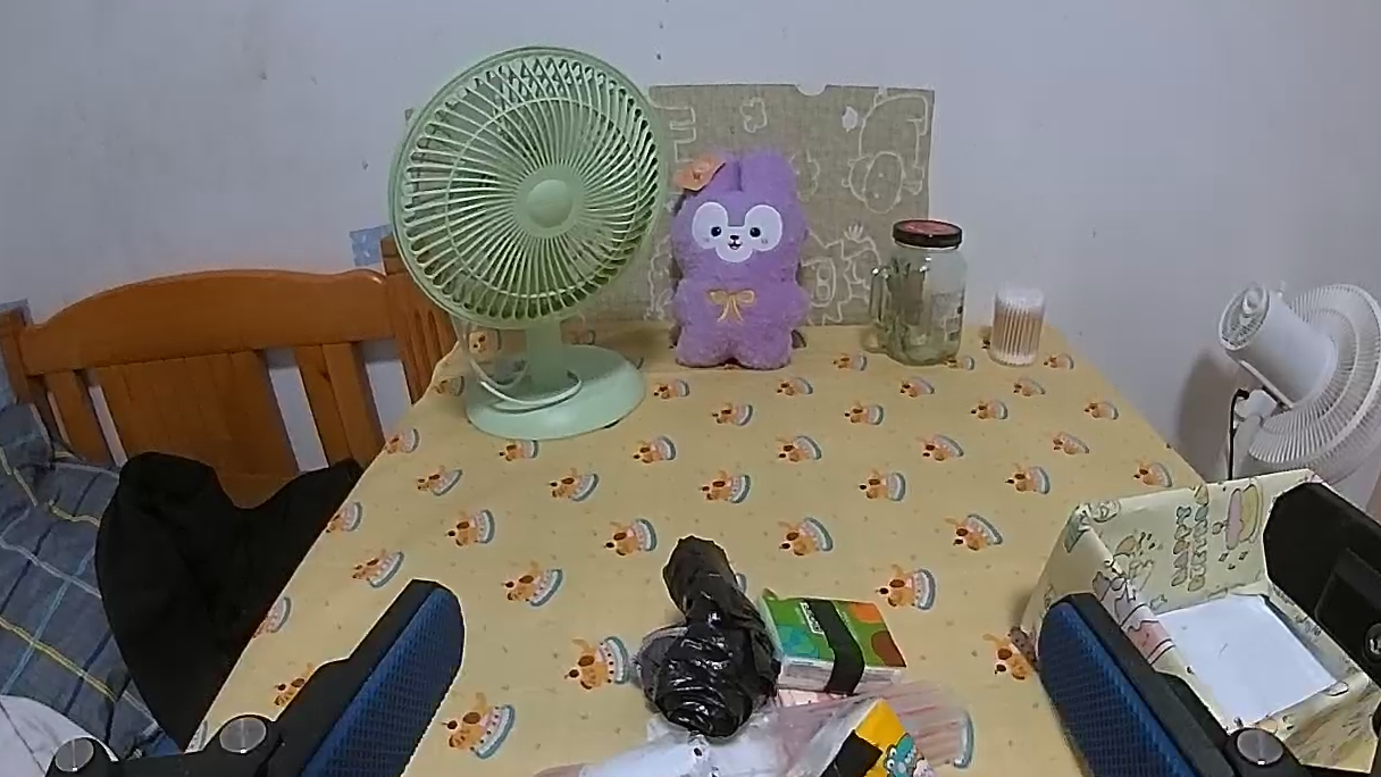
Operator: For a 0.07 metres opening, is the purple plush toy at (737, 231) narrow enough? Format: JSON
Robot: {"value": false}
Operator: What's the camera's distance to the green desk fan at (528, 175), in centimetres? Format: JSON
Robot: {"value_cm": 45.8}
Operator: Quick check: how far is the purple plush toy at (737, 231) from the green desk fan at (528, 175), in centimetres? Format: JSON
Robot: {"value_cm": 27.1}
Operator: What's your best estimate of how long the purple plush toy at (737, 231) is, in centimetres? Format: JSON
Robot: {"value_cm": 22.1}
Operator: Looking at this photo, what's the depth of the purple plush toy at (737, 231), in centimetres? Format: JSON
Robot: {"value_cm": 68.7}
